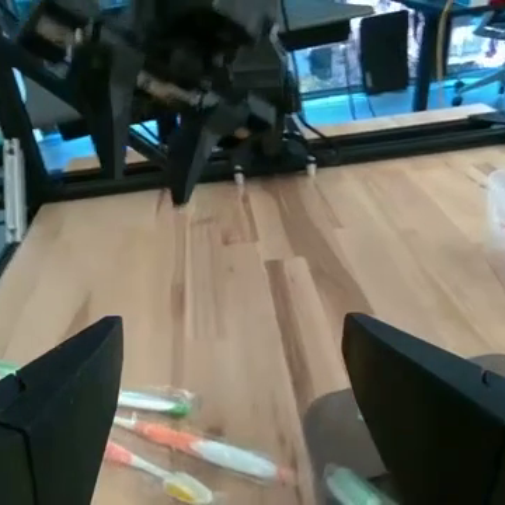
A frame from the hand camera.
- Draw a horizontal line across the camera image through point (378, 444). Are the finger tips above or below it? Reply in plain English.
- The finger tips appear above point (378, 444) in the camera image.
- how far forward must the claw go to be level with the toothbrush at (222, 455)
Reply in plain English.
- 148 millimetres forward.
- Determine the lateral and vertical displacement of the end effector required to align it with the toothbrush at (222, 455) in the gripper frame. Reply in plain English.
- Move 6 millimetres right and 185 millimetres down.
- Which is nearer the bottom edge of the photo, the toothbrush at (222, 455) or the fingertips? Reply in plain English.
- The toothbrush at (222, 455) is nearer the bottom of the photo than the fingertips.
